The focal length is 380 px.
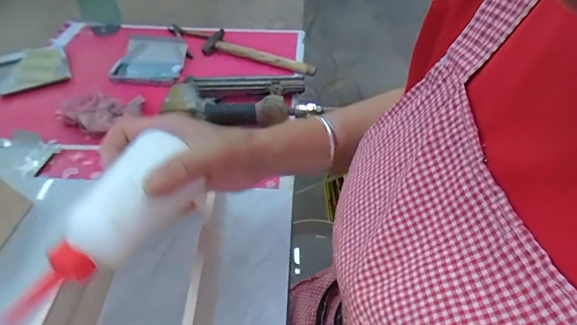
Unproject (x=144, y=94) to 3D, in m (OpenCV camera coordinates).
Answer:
(-0.268, -0.127, 0.701)

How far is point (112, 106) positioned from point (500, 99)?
589mm

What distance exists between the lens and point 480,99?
19.7 centimetres

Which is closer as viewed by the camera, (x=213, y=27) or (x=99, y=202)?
(x=99, y=202)

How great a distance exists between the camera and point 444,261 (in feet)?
0.606

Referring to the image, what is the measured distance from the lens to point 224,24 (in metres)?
0.865

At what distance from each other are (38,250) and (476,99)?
49.2 centimetres

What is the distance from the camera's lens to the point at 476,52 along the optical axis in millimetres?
215

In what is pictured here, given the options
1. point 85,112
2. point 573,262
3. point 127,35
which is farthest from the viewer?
point 127,35

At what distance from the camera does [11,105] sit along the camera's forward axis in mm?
671

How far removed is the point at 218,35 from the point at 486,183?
2.427ft

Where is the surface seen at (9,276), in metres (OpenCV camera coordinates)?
(-0.314, 0.128, 0.424)

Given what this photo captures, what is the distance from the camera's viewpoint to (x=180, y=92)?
61.1cm

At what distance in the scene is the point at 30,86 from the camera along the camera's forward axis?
718 millimetres

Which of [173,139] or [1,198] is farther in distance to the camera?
[1,198]

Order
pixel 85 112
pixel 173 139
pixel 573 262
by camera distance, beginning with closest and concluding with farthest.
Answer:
pixel 573 262 < pixel 173 139 < pixel 85 112

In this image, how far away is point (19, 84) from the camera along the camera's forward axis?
28.52 inches

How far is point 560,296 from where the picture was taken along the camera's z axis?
139 millimetres

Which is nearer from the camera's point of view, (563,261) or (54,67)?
(563,261)

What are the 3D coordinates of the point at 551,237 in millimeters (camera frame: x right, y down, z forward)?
(103, 29, 147)

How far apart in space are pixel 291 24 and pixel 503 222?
822 mm

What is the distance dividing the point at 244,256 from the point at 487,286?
0.316 metres

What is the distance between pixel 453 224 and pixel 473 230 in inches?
0.44
